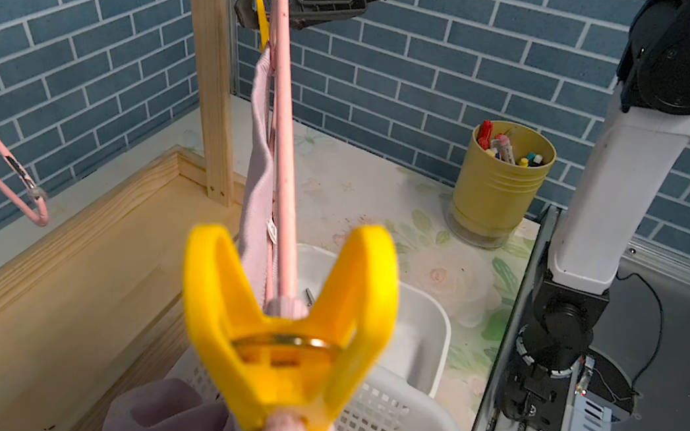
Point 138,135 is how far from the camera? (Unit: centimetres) around 85.6 cm
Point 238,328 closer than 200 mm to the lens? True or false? true
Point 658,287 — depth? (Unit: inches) around 29.5 in
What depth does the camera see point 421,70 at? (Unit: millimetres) around 832 mm
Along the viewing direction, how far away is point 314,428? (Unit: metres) around 0.077 m
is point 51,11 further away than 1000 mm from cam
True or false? false
